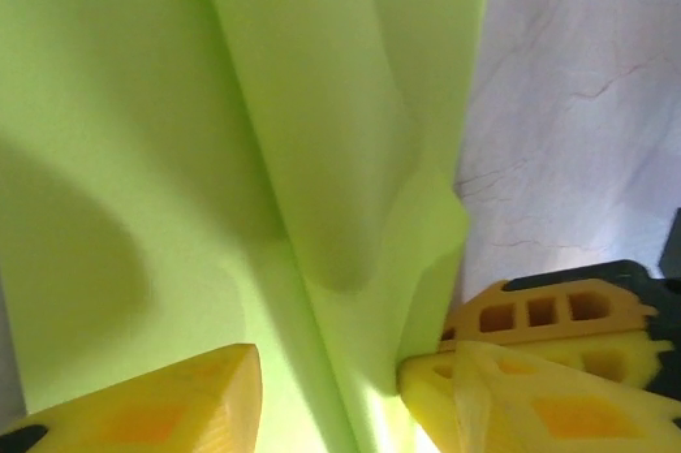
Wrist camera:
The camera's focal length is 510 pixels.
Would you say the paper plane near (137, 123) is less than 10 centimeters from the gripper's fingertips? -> Yes
